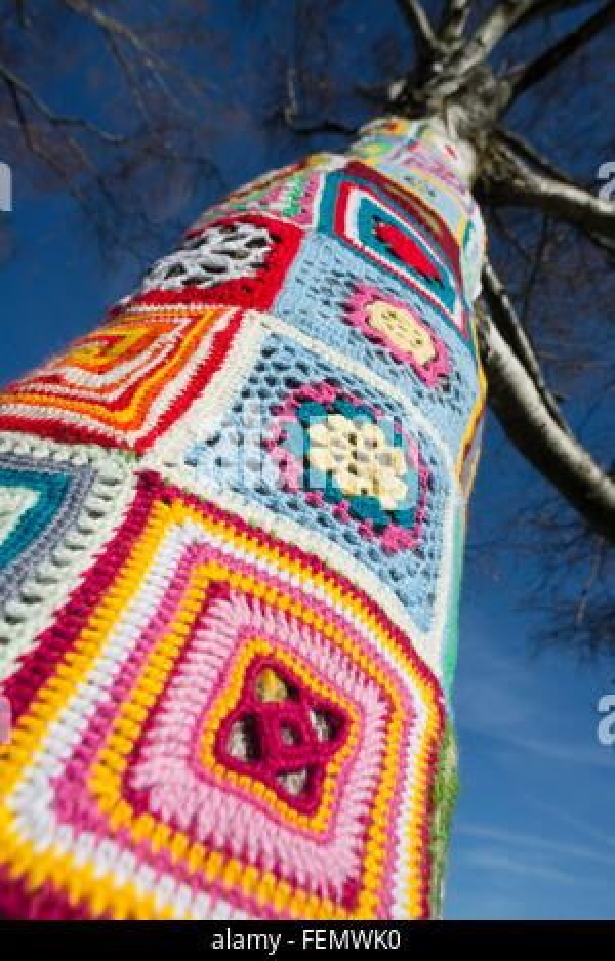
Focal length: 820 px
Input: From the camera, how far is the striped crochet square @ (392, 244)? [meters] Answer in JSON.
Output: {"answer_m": 0.582}
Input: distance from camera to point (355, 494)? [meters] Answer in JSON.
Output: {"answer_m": 0.396}
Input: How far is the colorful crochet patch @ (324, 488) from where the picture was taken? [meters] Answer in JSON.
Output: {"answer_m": 0.385}
